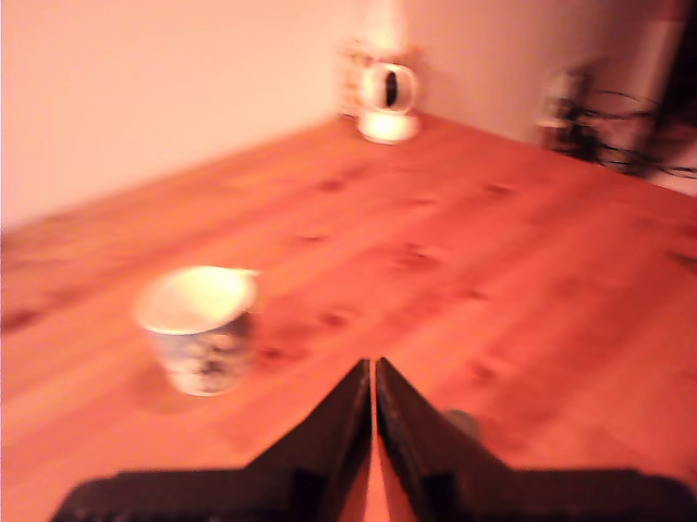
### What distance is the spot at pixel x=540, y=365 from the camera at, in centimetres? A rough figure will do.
It's roughly 43 centimetres from the lens.

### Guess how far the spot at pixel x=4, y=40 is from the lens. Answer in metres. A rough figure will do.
0.56 metres.

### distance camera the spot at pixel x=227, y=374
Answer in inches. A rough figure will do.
Roughly 16 inches.

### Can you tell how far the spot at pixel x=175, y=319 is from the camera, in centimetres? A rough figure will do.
Roughly 43 centimetres from the viewpoint.

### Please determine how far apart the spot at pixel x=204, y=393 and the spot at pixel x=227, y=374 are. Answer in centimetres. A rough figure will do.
Roughly 3 centimetres in a straight line.

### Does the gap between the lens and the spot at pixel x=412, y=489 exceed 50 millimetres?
yep

